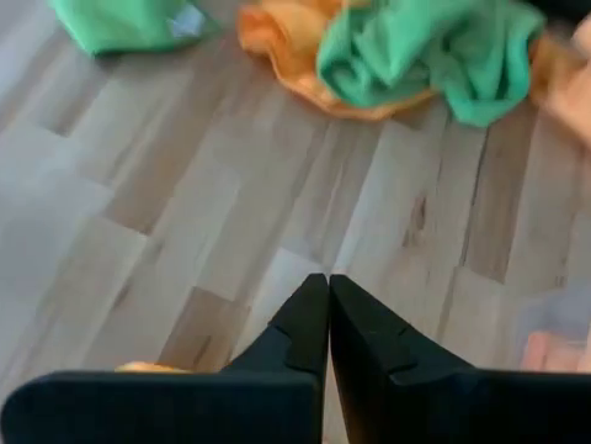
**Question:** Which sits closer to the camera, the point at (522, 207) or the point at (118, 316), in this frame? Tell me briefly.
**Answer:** Should be the point at (118, 316).

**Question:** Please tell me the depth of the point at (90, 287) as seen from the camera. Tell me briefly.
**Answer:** About 10.5 inches from the camera.

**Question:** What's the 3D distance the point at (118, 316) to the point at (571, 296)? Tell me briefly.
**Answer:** About 13.6 inches.

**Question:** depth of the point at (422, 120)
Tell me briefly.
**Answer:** 13.9 inches from the camera.

